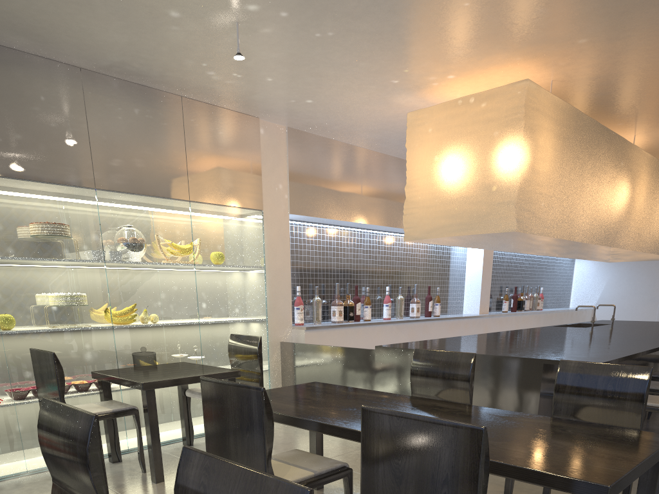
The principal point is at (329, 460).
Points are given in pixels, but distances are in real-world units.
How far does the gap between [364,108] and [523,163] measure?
709mm

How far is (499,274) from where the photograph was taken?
394 cm

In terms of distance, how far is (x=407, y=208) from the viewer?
193cm

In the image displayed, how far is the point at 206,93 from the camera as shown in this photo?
72.0 inches

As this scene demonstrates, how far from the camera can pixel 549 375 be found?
1.65 m

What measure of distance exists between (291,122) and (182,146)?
20.2 inches

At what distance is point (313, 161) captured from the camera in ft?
7.63

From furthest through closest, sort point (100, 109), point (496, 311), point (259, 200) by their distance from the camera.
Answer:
point (496, 311)
point (259, 200)
point (100, 109)

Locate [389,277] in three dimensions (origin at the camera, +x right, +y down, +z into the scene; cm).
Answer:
(35, -105, 305)

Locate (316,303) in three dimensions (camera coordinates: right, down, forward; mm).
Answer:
(-64, -756, 2558)

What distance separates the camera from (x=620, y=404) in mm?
1145

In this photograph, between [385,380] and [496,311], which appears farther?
[496,311]

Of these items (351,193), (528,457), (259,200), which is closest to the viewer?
(528,457)

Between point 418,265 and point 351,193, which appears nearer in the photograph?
point 351,193

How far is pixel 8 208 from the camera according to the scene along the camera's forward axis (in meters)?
1.55

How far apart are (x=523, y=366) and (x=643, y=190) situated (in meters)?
1.53

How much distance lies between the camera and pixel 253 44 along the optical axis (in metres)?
1.47

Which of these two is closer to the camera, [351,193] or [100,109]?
[100,109]

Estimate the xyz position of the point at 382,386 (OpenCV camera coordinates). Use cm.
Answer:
(21, -28, 205)

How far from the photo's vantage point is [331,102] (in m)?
1.92

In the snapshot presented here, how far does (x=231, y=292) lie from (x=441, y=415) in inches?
53.5

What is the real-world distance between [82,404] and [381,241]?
1.89m

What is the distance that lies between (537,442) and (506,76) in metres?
1.46
